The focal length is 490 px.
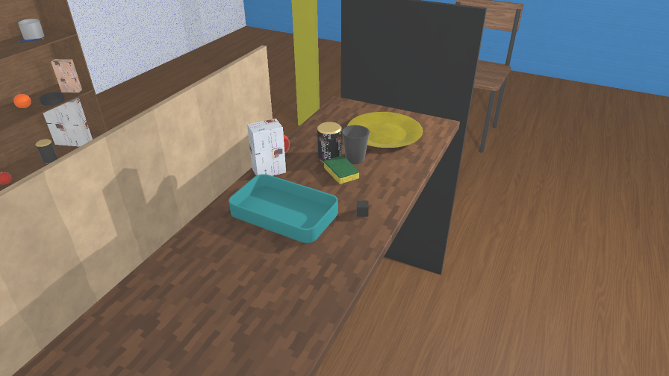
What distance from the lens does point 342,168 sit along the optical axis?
4.752 ft

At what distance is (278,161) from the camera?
144.5cm

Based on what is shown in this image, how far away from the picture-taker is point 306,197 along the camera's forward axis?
1359 millimetres

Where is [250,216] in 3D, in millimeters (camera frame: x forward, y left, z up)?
(1267, 218, -74)

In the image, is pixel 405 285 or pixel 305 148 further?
pixel 405 285

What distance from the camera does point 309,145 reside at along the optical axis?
161.4 cm

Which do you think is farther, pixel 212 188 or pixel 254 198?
pixel 212 188

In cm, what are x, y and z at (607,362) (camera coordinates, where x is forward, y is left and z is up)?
(190.6, -106.4, -68.0)

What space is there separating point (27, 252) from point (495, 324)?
1.72 m

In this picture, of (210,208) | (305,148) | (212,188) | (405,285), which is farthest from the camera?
(405,285)

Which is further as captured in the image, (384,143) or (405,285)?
(405,285)

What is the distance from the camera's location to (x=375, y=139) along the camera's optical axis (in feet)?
5.37

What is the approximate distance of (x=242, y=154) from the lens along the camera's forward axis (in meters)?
2.00

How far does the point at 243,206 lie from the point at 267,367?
516 mm

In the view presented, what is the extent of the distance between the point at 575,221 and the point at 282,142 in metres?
1.90

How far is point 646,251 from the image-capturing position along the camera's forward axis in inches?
95.46

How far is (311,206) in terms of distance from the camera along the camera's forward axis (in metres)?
1.34

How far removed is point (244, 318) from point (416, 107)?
1163 mm

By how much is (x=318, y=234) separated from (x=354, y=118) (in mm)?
618

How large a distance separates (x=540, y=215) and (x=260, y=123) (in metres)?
1.86

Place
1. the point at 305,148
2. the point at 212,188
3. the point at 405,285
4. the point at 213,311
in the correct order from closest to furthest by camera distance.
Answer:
the point at 213,311 < the point at 305,148 < the point at 212,188 < the point at 405,285

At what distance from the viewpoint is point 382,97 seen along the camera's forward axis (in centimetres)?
193.6

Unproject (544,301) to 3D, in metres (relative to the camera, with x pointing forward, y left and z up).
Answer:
(2.162, -0.930, -0.500)
